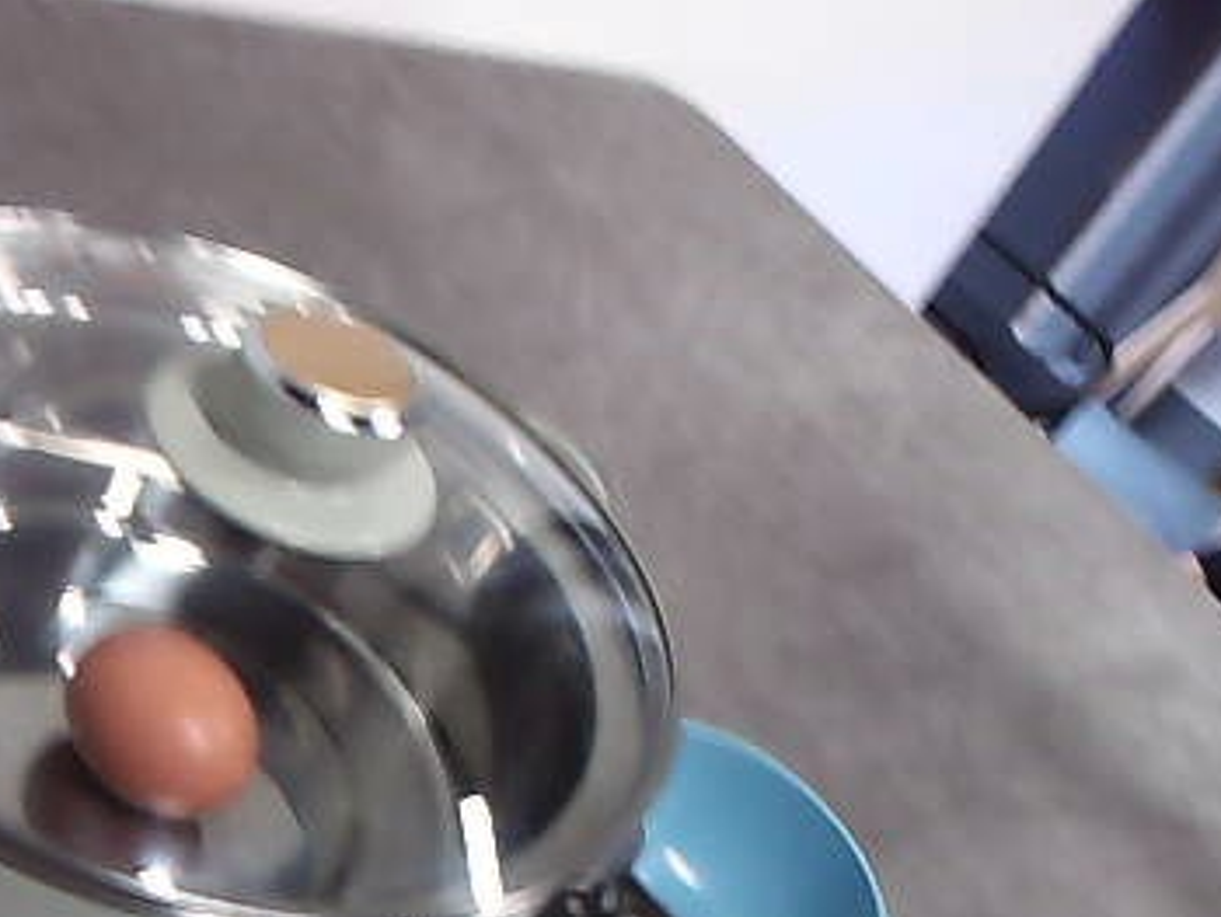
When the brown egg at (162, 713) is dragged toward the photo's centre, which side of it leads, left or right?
Right
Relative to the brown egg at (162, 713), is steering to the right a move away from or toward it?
Away from
